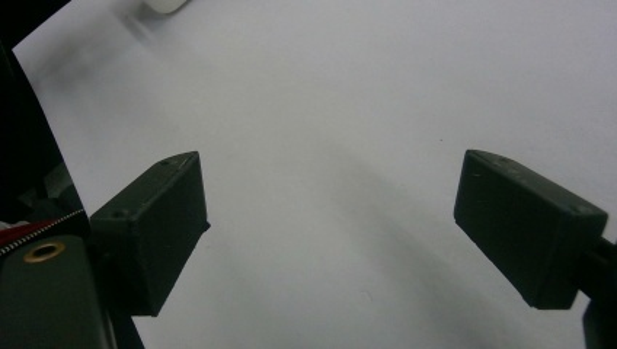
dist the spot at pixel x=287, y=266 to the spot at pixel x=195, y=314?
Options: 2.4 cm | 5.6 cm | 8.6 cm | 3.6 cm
5.6 cm
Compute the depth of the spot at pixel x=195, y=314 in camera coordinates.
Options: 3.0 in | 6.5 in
6.5 in
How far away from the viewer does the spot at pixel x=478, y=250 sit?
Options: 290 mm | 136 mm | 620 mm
136 mm
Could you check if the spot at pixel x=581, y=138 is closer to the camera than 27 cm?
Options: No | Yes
Yes
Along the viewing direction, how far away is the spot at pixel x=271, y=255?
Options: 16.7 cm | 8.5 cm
16.7 cm
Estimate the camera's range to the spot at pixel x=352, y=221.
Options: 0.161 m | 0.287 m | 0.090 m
0.161 m
